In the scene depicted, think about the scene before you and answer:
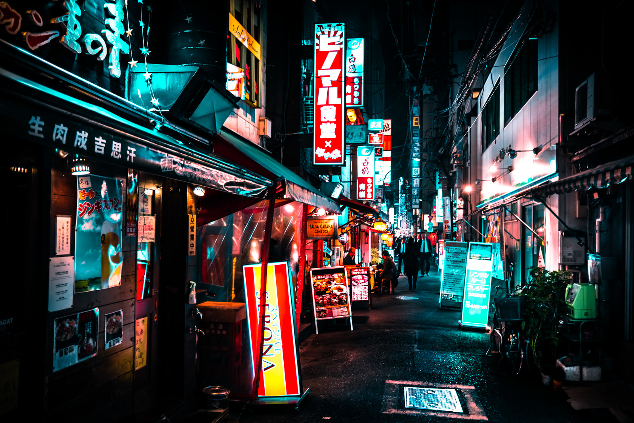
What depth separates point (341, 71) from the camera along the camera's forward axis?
519 inches

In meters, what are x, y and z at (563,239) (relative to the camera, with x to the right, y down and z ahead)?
(5.56, 0.63, 9.59)

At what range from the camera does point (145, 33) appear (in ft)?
21.5

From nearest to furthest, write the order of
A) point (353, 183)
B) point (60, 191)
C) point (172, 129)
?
point (60, 191) < point (172, 129) < point (353, 183)

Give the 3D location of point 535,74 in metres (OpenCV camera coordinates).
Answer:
(6.51, -4.09, 12.65)

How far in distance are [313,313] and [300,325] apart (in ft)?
1.62

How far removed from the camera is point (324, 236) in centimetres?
1412

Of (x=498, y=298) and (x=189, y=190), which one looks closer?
(x=189, y=190)

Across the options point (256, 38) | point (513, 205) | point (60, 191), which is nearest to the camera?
point (60, 191)

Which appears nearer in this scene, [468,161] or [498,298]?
[498,298]

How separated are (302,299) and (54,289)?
9883 mm

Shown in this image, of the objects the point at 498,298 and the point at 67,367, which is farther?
the point at 498,298

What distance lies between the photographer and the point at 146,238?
6.06 m

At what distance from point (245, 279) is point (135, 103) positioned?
2.99 meters

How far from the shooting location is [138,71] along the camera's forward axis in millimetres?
5895

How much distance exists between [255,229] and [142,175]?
3.02 meters

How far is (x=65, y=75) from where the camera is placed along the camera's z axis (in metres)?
4.34

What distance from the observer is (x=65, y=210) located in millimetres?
4496

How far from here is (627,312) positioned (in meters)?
7.60

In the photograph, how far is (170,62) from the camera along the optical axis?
6.98 meters

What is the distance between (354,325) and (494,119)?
40.6 feet

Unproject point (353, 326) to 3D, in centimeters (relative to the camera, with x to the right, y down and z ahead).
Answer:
(107, 339, 1253)

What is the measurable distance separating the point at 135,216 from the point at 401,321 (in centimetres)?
977
